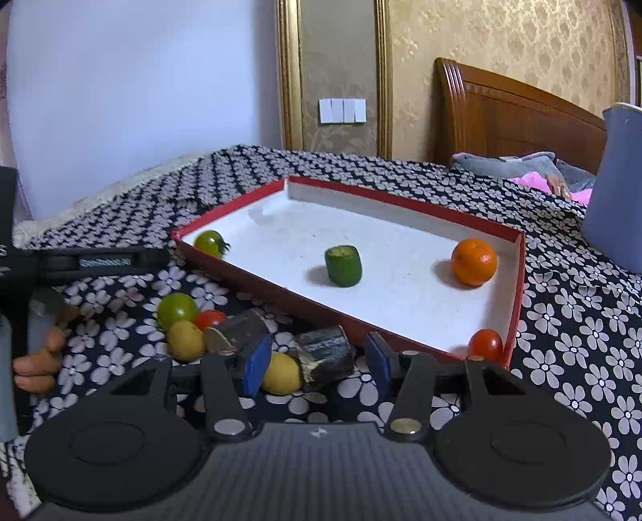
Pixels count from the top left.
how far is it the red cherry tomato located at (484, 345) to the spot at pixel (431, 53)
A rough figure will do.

About 126 cm

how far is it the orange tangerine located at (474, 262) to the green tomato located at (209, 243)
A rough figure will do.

About 24 cm

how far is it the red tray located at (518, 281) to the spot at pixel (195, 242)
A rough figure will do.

About 30 cm

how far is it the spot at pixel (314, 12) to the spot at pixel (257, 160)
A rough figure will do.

About 66 cm

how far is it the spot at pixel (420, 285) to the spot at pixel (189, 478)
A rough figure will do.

About 24 cm

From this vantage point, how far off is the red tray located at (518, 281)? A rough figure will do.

About 21 cm

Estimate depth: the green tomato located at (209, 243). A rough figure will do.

About 28 cm

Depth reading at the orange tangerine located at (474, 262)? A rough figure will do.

About 23 cm

